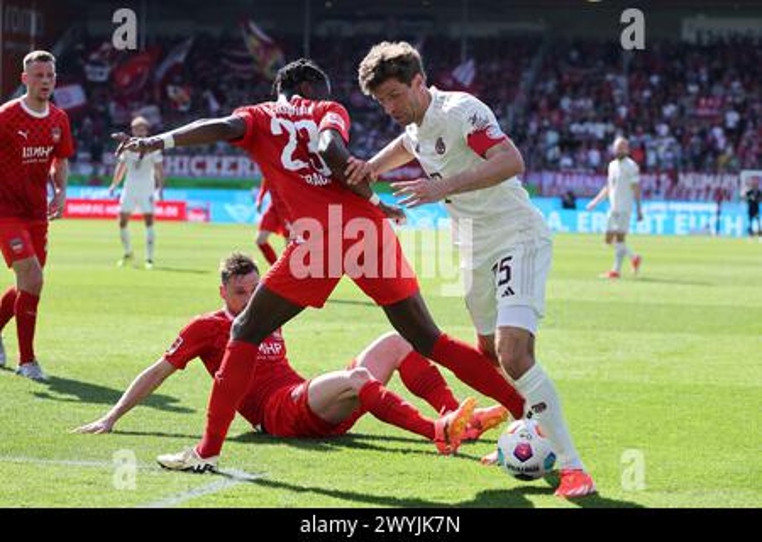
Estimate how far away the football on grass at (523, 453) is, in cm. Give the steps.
Opposite edges: (527, 418), (527, 481)
Physical span: about 31.7 cm
Span in the image = 481 - 418 = 63 px
Focal length: about 1310 px
Distance from the camera = focal length * physical span / span in the image = 1310 * 31.7 / 63 = 659.2 cm
